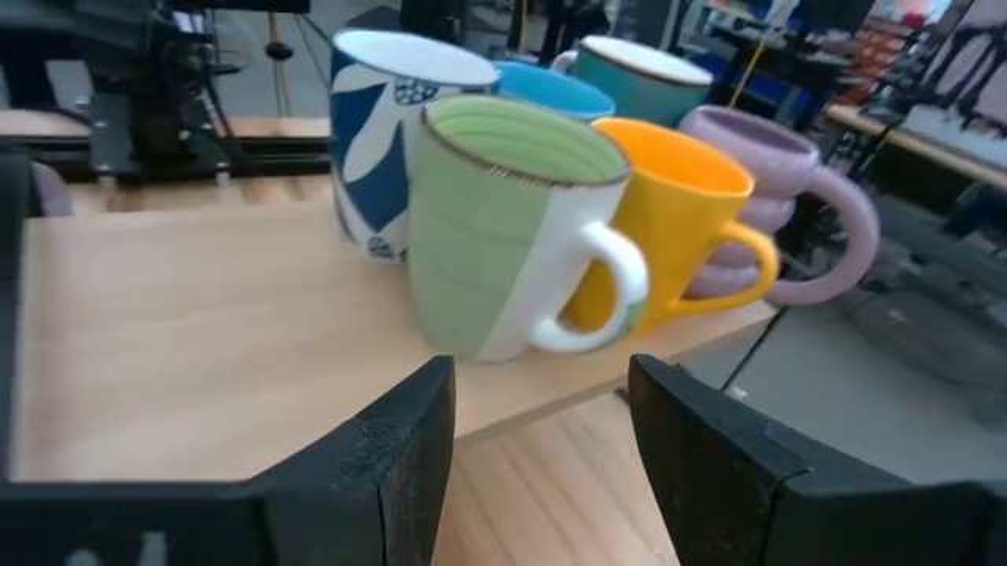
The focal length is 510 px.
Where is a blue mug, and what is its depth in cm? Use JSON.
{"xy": [400, 69], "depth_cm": 23.0}
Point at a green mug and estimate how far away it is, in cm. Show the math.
Position in the image: (520, 147)
Edge pixels: (507, 99), (536, 346)
Span in pixels = sqrt((536 - 507)^2 + (346 - 99)^2) = 249 px
Physical span: about 11.4 cm
Depth = focal length * physical span / span in pixels = 510 * 11.4 / 249 = 23.3 cm
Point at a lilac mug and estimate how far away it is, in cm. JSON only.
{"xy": [774, 151], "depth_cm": 28.4}
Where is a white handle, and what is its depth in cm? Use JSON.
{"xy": [609, 246], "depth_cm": 19.2}
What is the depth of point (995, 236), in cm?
225.7
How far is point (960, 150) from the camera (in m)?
2.010
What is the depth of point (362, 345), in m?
0.243
